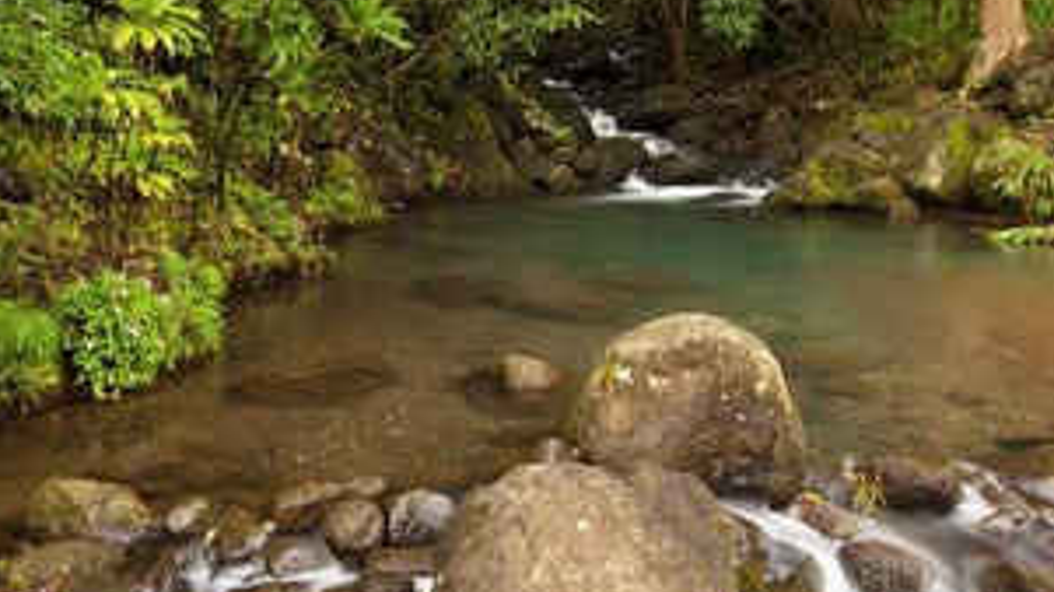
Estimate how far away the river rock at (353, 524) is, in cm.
435.5
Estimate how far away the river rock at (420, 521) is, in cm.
446.1
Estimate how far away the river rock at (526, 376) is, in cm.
634.8
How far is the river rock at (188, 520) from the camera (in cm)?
444.5
